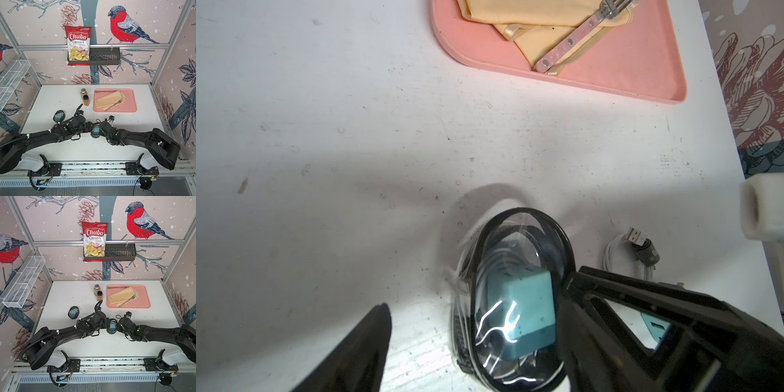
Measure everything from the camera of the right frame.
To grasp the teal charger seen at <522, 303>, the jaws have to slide right.
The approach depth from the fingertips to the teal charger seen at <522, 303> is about 3 centimeters.
